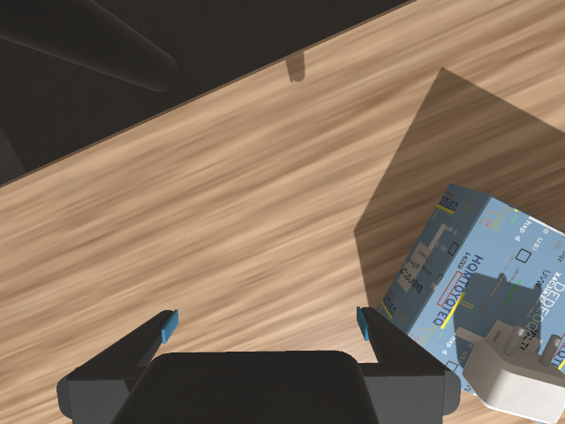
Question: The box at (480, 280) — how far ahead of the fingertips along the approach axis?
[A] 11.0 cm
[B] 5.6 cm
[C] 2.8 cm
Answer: [C] 2.8 cm

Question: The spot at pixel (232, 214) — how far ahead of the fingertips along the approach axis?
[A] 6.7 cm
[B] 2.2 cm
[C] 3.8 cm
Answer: [A] 6.7 cm

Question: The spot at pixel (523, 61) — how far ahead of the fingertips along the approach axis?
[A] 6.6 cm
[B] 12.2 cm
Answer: [A] 6.6 cm

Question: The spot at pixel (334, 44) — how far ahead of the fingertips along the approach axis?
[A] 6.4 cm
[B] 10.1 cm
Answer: [A] 6.4 cm

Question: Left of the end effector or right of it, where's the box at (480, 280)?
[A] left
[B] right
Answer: [B] right

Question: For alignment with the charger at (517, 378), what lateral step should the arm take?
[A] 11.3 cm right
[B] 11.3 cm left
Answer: [A] 11.3 cm right

